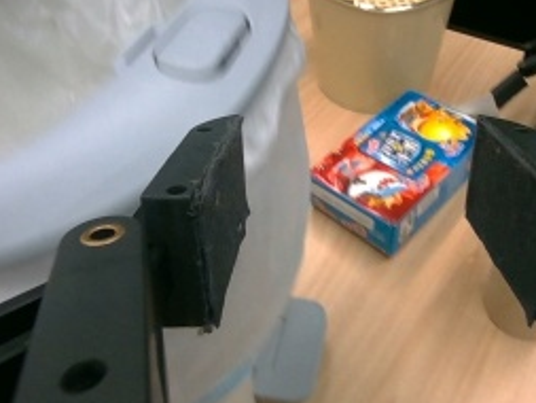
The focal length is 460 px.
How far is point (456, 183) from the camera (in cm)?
41.9
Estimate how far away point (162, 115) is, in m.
0.120
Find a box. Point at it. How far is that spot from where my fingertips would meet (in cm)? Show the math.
Where the fingertips would meet: at (367, 173), depth ≈ 11.2 cm
Box: at (392, 172), depth ≈ 39.2 cm
Ahead = object depth - fingertip depth = 39.2 - 11.2 = 28.0 cm
Right of the fingertips ≈ 4.7 cm
Down from the fingertips ≈ 0.4 cm
Straight-line distance = √(ahead² + right² + down²) = √(28.0² + 4.7² + 0.4²) = 28.4 cm
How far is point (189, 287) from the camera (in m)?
0.079
